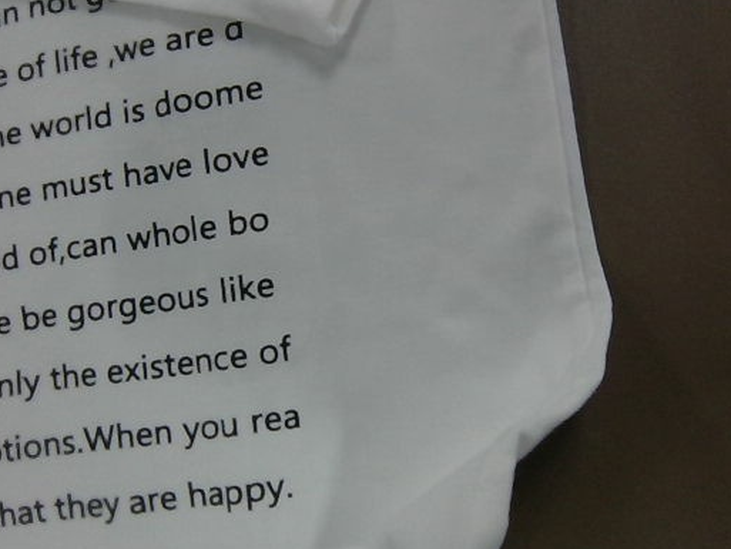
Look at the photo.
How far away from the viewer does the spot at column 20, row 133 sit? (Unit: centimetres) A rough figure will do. 24
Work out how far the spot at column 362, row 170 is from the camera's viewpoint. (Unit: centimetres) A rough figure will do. 22
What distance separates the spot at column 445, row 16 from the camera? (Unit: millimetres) 221
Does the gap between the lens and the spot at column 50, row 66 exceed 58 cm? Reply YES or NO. NO
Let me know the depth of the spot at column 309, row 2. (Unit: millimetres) 226
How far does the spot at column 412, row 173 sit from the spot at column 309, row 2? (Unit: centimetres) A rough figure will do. 7
